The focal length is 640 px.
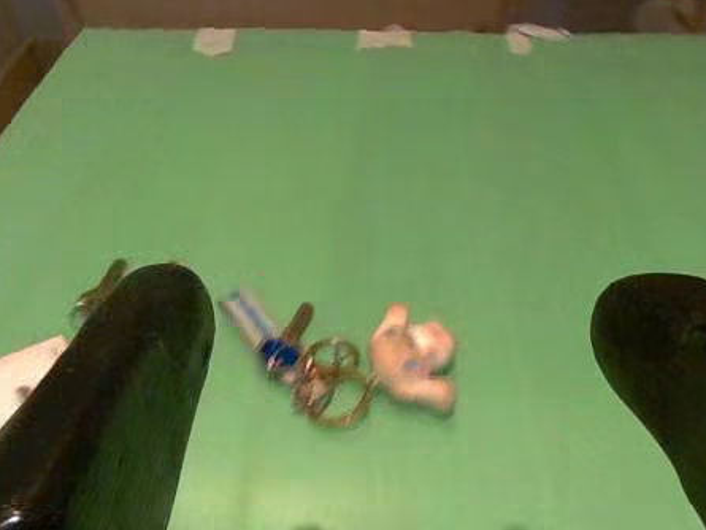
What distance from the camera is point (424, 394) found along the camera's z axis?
0.269 m

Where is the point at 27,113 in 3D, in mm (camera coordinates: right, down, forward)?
(-224, -104, 448)

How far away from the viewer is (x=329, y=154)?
41.3 centimetres

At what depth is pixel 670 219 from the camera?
368mm

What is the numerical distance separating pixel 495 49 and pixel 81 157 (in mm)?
325

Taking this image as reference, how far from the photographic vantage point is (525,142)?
42.4 centimetres

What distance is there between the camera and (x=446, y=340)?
0.277 metres

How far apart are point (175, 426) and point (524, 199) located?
0.325m

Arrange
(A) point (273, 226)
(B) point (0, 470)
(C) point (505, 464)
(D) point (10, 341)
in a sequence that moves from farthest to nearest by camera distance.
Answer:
(A) point (273, 226), (D) point (10, 341), (C) point (505, 464), (B) point (0, 470)

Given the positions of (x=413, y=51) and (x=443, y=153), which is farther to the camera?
(x=413, y=51)

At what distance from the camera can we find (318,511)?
0.248 meters

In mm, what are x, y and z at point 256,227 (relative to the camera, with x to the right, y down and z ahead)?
(-54, -21, 362)

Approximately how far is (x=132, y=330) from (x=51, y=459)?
20 mm

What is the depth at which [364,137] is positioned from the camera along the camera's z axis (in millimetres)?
426

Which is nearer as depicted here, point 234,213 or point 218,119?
point 234,213

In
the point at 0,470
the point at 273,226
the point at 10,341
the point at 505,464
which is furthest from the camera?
the point at 273,226

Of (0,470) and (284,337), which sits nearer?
(0,470)

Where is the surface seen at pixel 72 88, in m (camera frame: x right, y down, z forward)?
(-0.204, -0.129, 0.473)

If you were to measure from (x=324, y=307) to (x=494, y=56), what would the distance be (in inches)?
11.66

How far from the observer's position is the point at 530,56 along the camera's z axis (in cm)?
51.0

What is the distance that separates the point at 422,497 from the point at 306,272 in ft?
0.433

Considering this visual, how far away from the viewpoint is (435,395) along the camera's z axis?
10.55 inches

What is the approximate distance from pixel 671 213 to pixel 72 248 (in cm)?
34.0
